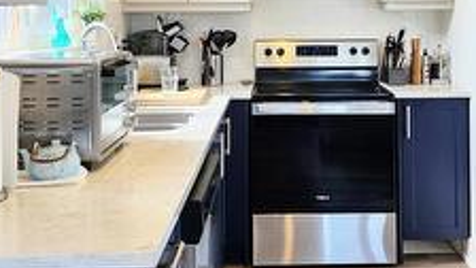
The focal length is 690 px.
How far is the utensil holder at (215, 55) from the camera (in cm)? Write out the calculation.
Edge pixels: (219, 28), (219, 84)
Physical size ~ 31.9 cm
Apparent size = 84 - 28 = 56 px
Depth = focal length * physical size / apparent size = 690 * 31.9 / 56 = 393.1 cm
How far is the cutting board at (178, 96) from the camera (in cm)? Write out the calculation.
Edge pixels: (137, 98), (211, 95)
Physical size ~ 33.3 cm
Apparent size = sqrt((211 - 137)**2 + (98 - 95)**2) = 74 px
Depth = focal length * physical size / apparent size = 690 * 33.3 / 74 = 310.5 cm
